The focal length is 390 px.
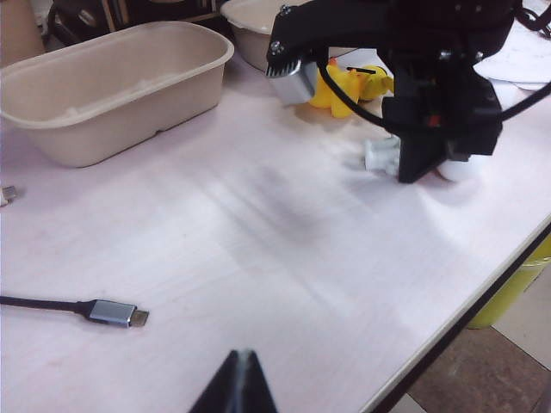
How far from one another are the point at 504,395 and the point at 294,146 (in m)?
0.893

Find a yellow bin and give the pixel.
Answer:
(517, 283)

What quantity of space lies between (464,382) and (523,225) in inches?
31.86

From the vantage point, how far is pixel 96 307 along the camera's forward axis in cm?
20.1

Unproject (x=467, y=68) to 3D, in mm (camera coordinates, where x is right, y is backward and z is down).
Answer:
(93, -197, -70)

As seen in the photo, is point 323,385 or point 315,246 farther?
point 315,246

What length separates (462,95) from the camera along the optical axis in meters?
0.182

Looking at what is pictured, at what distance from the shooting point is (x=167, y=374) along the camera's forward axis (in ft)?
0.606

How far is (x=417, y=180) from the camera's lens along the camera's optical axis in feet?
0.899

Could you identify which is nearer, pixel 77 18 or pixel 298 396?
pixel 298 396

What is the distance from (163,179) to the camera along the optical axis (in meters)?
0.282

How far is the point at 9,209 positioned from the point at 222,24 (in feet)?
0.891

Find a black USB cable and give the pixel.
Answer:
[104, 312]

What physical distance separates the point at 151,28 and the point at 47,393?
1.003ft

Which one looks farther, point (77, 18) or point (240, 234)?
point (77, 18)

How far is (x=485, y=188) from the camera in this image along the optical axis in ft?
0.909

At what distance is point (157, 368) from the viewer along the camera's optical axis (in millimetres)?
187

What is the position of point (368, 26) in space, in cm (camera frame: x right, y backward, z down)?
(4.3, -19.8, -9.1)

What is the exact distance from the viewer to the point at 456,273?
0.227m
